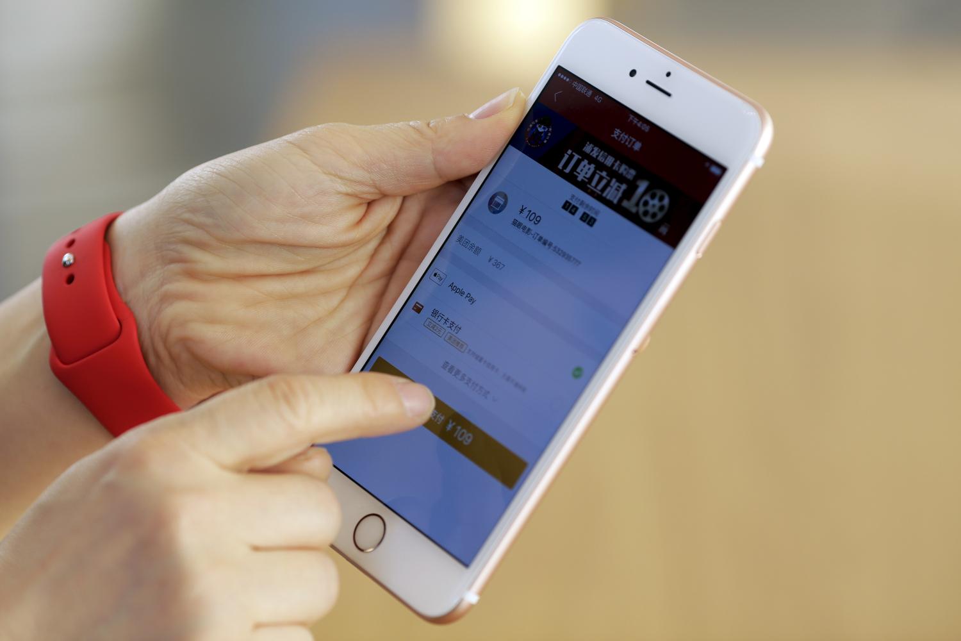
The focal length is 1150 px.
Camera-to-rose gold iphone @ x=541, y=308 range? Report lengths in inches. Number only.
11.6
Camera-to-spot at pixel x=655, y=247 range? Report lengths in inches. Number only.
11.3
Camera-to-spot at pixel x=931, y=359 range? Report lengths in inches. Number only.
16.0
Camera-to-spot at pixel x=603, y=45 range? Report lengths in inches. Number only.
11.9
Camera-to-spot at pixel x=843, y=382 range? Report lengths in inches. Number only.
15.9
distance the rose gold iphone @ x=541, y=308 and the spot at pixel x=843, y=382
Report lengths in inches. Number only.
6.3
